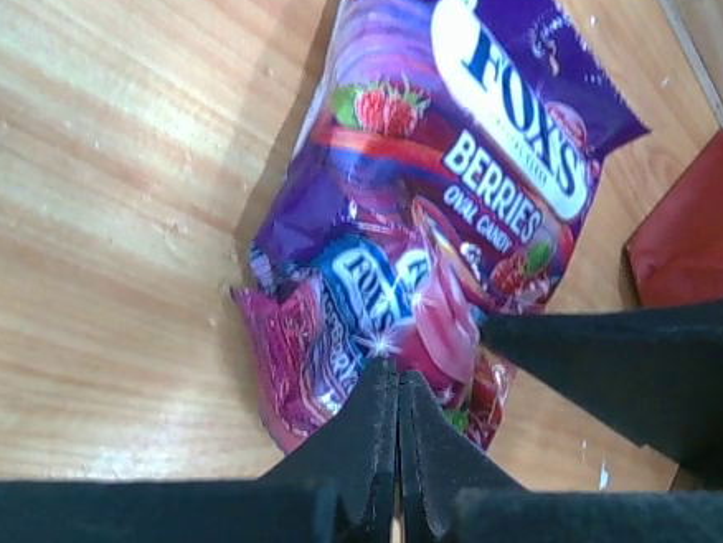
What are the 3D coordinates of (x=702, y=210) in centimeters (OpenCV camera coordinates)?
(15.8, -2.8, 28.9)

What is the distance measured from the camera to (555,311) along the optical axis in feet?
0.870

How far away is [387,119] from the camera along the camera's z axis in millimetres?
164

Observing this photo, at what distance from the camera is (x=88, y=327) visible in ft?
0.502

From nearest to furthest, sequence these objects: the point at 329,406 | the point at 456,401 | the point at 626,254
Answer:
the point at 329,406 < the point at 456,401 < the point at 626,254

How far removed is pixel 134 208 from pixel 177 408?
2.04 inches

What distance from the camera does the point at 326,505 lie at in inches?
1.48

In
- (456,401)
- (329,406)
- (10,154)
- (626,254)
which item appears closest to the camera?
(10,154)

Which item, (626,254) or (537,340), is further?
(626,254)

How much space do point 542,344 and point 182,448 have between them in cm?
11.1

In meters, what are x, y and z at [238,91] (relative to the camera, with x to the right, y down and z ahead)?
(-0.032, -0.047, 0.171)

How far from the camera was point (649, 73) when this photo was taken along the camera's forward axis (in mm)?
294

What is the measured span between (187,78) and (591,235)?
7.31 inches

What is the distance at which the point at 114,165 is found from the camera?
0.154 m

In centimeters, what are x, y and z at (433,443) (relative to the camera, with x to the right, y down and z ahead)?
(1.1, 2.5, 9.4)

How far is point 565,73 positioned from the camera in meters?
0.212

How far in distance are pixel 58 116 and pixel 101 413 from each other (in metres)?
0.069

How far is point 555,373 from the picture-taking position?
0.207 m

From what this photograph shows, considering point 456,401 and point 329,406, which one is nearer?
point 329,406

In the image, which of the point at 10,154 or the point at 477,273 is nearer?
the point at 10,154

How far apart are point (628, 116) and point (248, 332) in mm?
156

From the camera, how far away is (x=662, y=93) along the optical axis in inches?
11.95

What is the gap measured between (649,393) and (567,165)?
0.265 ft
